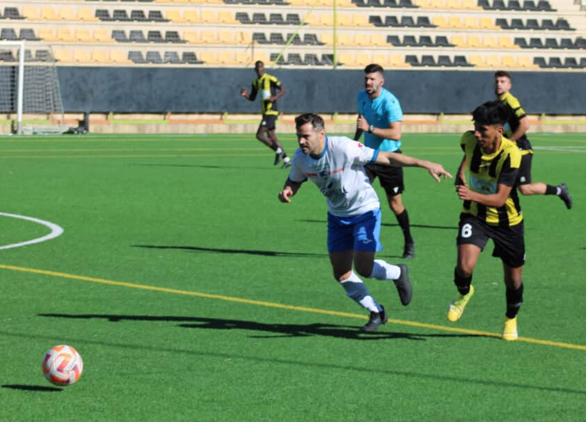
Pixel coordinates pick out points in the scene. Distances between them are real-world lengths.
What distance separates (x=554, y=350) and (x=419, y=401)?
2.90 meters

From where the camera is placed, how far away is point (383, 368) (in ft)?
45.0

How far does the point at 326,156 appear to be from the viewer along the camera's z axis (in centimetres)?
1588

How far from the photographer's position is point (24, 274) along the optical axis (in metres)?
20.9

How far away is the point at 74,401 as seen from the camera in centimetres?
1200

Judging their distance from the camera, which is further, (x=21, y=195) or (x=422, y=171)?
(x=422, y=171)

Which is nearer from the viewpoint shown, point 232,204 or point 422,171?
point 232,204

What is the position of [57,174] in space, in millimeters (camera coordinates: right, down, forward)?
(-4957, -762, 43967)

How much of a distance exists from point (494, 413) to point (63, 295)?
7.89 metres

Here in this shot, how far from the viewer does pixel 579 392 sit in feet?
41.1

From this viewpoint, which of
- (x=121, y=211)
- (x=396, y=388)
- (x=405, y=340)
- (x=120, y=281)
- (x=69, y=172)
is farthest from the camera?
(x=69, y=172)

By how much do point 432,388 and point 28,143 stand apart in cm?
5356

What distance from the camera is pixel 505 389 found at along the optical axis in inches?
497

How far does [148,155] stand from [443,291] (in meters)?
37.8

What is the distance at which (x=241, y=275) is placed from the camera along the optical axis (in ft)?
68.9

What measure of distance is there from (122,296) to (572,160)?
38.9 meters

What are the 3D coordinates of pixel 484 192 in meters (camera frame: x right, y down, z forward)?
(1.42, -0.14, 15.56)

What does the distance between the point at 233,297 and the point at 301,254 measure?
5429mm

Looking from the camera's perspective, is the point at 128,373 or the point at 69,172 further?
the point at 69,172

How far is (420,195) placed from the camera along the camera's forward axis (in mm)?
38478

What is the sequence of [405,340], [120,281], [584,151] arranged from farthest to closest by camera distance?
1. [584,151]
2. [120,281]
3. [405,340]

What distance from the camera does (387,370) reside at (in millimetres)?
13567

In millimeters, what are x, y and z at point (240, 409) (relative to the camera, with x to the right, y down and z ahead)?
(-294, 1112, 11711)
